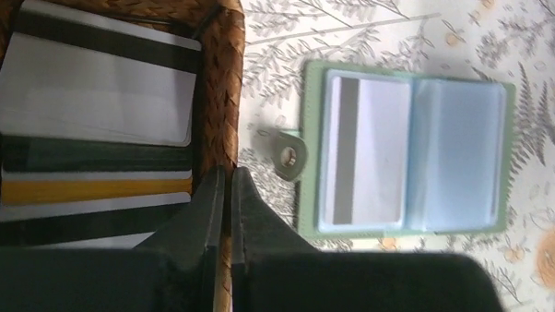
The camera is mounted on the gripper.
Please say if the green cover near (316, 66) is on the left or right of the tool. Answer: Looks like right.
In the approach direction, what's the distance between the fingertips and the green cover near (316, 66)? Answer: It's 94 mm.
